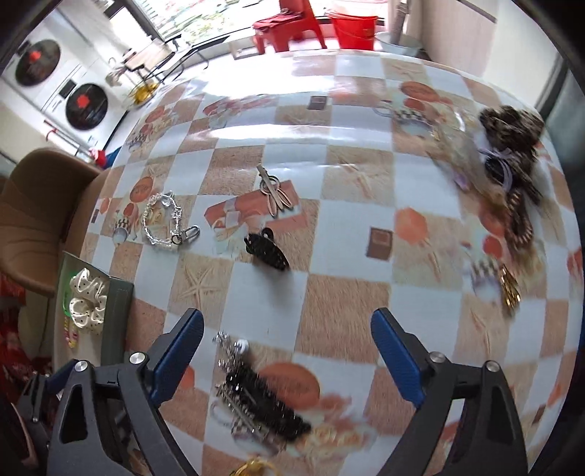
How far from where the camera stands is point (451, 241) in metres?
0.153

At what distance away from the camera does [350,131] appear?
202 mm

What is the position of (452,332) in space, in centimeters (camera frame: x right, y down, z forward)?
(13.2, 6.5, 13.5)

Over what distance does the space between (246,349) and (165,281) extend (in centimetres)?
11.3

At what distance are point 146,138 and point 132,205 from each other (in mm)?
134

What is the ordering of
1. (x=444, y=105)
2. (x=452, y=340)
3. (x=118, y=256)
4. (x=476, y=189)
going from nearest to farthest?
(x=452, y=340) → (x=476, y=189) → (x=444, y=105) → (x=118, y=256)

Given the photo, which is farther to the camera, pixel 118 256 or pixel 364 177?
pixel 118 256

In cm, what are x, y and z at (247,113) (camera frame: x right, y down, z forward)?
(-4.9, -17.2, 24.2)

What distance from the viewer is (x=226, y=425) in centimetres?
15.5

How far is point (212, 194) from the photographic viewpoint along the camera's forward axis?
22.1 centimetres

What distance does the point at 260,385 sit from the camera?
153 millimetres

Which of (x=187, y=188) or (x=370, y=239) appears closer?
(x=370, y=239)

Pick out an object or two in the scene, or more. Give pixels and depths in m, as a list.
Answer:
- black beaded hair comb (261, 402): 0.148 m
- checked tablecloth (347, 300): 0.164 m

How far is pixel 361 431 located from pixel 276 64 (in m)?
0.451

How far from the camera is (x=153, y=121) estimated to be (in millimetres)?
306

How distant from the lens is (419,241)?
16.1cm

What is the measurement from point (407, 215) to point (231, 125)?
226 mm

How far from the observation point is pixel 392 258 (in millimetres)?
164
